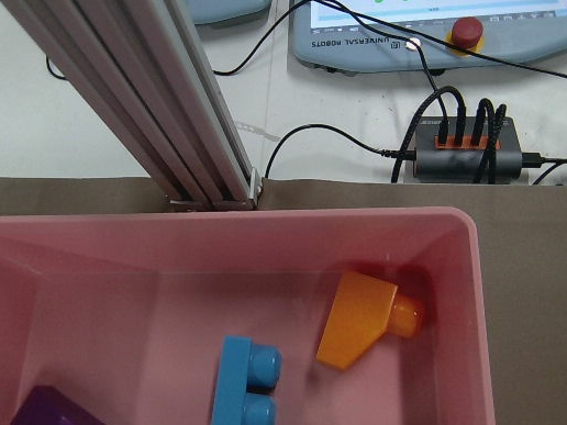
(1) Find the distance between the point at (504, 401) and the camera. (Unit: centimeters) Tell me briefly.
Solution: Estimated at 33.2 centimetres.
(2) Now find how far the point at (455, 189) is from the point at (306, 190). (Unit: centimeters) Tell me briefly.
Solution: About 11.4 centimetres apart.
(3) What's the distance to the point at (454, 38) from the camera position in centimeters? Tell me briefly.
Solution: Close to 50.8 centimetres.
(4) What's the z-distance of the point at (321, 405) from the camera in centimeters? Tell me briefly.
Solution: Around 34.2 centimetres.
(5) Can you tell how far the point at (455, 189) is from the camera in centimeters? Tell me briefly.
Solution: The point at (455, 189) sits about 38.9 centimetres away.
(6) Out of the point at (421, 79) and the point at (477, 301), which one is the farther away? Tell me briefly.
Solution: The point at (421, 79) is deeper.
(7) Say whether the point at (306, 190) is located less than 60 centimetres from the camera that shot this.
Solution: yes
